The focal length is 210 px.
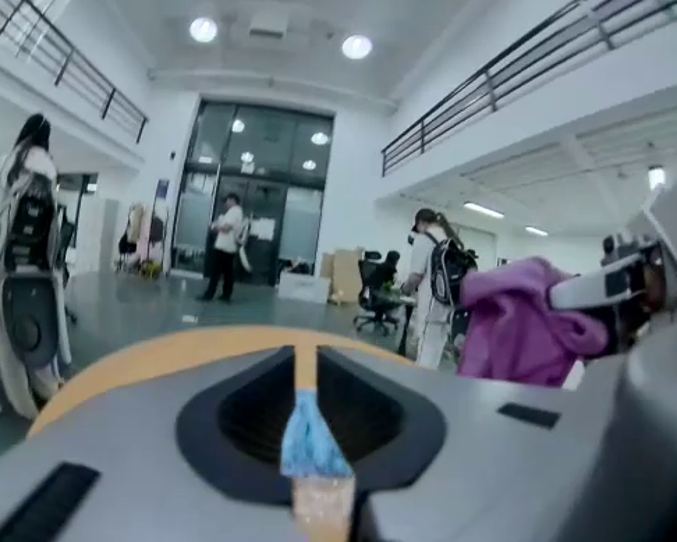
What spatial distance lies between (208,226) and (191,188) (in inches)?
38.52

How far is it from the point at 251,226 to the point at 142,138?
3350mm

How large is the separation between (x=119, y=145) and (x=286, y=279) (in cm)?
426.2

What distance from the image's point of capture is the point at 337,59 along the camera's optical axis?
3.146 metres

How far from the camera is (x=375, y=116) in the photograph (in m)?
4.304

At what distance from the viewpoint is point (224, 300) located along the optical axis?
3.070m

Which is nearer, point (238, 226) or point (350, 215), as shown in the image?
point (238, 226)

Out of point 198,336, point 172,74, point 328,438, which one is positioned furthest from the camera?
point 172,74

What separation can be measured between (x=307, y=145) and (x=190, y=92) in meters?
3.124

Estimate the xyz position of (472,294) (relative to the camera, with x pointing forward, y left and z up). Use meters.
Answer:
(0.194, -0.131, -0.025)

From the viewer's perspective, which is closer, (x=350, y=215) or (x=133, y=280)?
(x=133, y=280)

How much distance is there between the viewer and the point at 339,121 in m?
4.140

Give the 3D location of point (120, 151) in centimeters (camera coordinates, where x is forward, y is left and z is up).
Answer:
(229.8, 409.5, 219.1)

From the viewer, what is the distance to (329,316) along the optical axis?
3.287 m

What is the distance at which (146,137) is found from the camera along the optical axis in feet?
9.498

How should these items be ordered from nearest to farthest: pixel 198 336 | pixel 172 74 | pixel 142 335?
1. pixel 198 336
2. pixel 142 335
3. pixel 172 74

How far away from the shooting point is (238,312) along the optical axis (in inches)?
106.64

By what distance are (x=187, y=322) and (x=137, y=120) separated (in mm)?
4526

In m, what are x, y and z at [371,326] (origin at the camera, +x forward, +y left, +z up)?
(3.125, -0.489, -0.825)

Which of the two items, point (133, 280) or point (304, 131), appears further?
point (304, 131)

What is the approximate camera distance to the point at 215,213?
3964mm

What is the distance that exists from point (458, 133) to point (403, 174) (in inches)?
52.54

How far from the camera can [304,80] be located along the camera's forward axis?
11.295 ft
